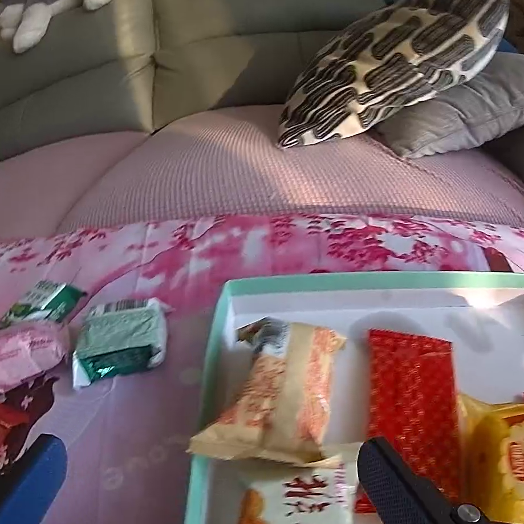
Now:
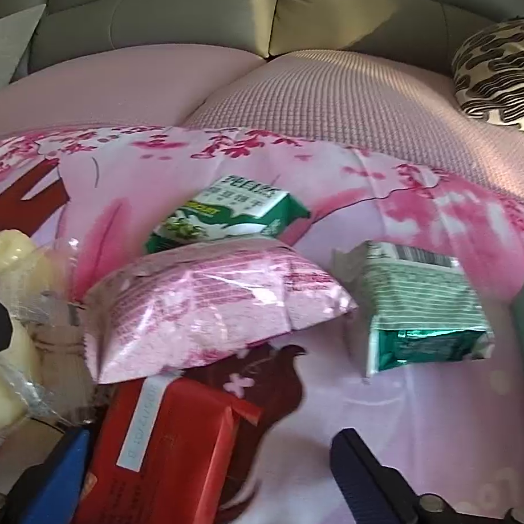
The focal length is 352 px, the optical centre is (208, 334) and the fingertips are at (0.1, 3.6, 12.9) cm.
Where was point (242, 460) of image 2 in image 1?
[19, 440]
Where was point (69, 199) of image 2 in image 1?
out of view
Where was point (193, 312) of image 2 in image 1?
out of view
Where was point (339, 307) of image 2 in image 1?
[58, 354]
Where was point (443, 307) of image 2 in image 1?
[118, 337]
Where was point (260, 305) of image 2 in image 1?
[19, 359]
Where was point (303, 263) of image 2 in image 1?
[39, 334]
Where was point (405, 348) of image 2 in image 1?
[96, 367]
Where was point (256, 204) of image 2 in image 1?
[43, 299]
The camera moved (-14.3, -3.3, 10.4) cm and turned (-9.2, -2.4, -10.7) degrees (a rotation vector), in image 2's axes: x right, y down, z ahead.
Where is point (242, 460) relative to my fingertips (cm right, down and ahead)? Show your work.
Match in image 1: (19, 440)
Lens distortion: too large to triangulate
Depth ≈ 12.2 cm
Right of the camera ≈ 1.2 cm
Down from the camera ≈ 4.6 cm
Offset = (right, down, depth) - fingertips = (1.2, 4.6, 12.2) - (0.1, 3.6, 12.9) = (1.1, 1.0, -0.7) cm
If I closed now, would that point be between the fingertips? yes
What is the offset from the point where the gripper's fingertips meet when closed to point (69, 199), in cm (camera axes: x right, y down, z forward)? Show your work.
Match in image 1: out of view, so can't triangulate
Depth ≈ 21.4 cm
Right of the camera ≈ -9.5 cm
Down from the camera ≈ -9.3 cm
Offset = (right, down, depth) - fingertips = (-9.5, -9.3, 21.4) - (0.1, 3.6, 12.9) = (-9.6, -12.9, 8.5) cm
If I closed now, would that point be between the fingertips? no
